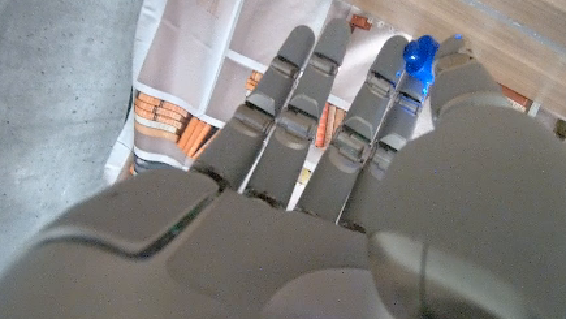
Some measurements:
### I'd like to know the distance between the spot at pixel (x=402, y=26) and the spot at pixel (x=106, y=56). Use mm.
about 659 millimeters

### Where along the depth axis is the spot at pixel (x=509, y=60), counting from the camera in mm?
about 413 millimeters

### how far is it the spot at pixel (x=26, y=142) to the spot at pixel (x=558, y=90)
Use mm.
about 995 millimeters

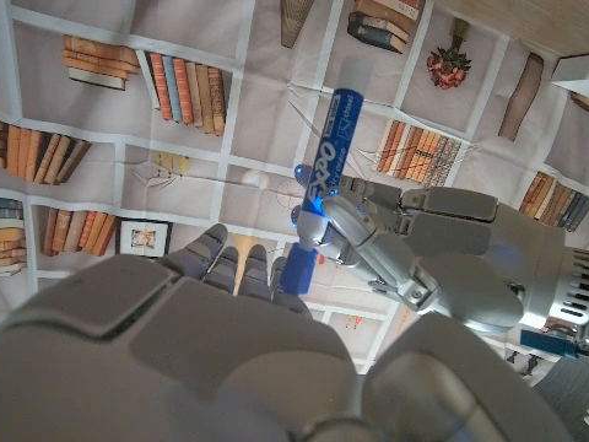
### I'd like to know the distance between the spot at pixel (x=243, y=183) and the spot at pixel (x=140, y=107). Use mm.
about 225 millimeters

### Where along the depth axis is the spot at pixel (x=187, y=22), counting from the camera in mm?
about 461 millimeters

### how far is it the spot at pixel (x=0, y=187) to the spot at pixel (x=187, y=22)
Use mm.
about 455 millimeters

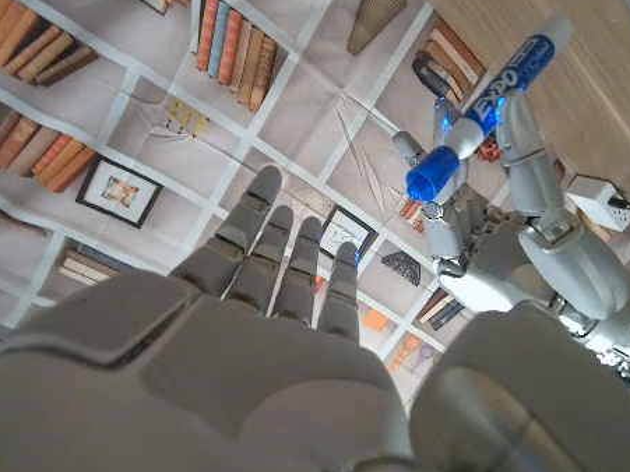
### I'd like to know the distance between the spot at pixel (x=14, y=154) and the spot at pixel (x=98, y=182). Use mm.
about 126 millimeters

### Where along the depth axis is the spot at pixel (x=263, y=20), counting from the camera in mm?
about 506 millimeters

### how far is it the spot at pixel (x=151, y=41) to the spot at pixel (x=263, y=20)
Use mm.
about 175 millimeters

